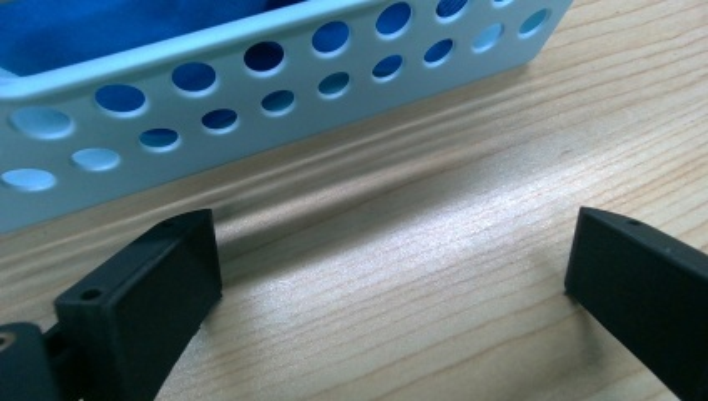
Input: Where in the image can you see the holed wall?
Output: <276, 76>
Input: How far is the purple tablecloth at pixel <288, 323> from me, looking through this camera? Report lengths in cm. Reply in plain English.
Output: I'd need a view that shows the purple tablecloth, and this one doesn't.
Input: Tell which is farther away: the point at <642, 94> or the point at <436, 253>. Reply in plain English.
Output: Of the point at <642, 94> and the point at <436, 253>, the one with the larger depth is the point at <642, 94>.
